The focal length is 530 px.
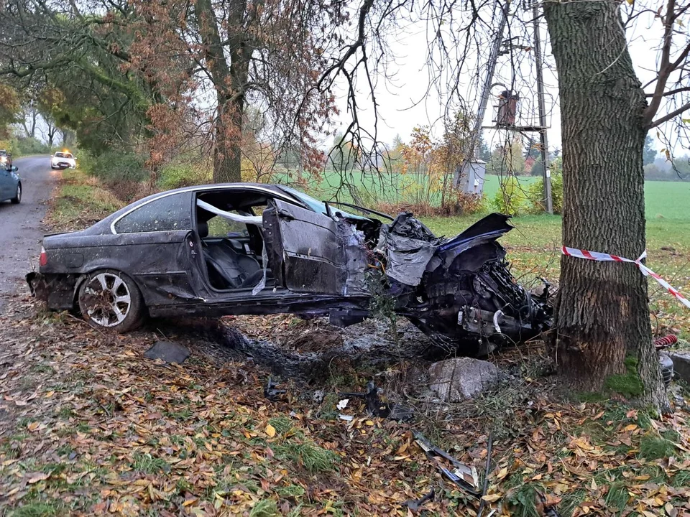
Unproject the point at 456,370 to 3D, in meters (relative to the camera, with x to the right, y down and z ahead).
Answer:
(1.09, 1.10, 5.18)

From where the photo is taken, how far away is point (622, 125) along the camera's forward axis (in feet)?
14.4

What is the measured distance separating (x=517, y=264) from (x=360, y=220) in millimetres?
6123

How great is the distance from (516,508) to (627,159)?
9.60 ft

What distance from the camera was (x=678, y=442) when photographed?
391 cm

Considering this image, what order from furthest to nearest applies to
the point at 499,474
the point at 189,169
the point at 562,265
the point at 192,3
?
the point at 189,169
the point at 192,3
the point at 562,265
the point at 499,474

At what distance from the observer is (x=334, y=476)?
3.96 m

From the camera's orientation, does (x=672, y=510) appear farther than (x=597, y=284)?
No

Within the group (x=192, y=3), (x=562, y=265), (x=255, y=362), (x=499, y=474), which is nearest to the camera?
(x=499, y=474)

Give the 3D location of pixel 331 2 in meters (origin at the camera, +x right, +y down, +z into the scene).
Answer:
(-0.18, -3.42, 7.02)

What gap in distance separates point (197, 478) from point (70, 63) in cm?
1885

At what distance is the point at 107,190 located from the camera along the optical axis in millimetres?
20391

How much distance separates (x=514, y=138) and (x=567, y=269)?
176 cm

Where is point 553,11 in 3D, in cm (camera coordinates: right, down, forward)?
(183, -217, 463)

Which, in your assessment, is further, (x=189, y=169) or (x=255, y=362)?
(x=189, y=169)

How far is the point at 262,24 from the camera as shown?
8.09 m

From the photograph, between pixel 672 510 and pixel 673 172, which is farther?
pixel 673 172

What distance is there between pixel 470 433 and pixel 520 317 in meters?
1.38

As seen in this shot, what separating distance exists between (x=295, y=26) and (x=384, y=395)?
17.4 ft

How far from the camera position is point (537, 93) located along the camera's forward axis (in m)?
5.57

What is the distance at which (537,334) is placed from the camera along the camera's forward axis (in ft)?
17.5

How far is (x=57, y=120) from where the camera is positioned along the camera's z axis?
27.0 m

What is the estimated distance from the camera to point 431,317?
5254 mm
